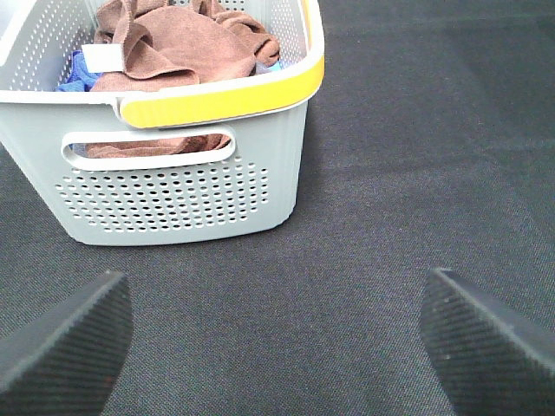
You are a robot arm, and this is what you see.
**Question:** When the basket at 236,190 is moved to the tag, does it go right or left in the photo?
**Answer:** left

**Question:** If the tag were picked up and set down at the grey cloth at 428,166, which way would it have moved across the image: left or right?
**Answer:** right

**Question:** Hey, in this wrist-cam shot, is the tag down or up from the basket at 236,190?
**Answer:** up

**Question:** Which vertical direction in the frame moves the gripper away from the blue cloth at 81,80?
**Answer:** down

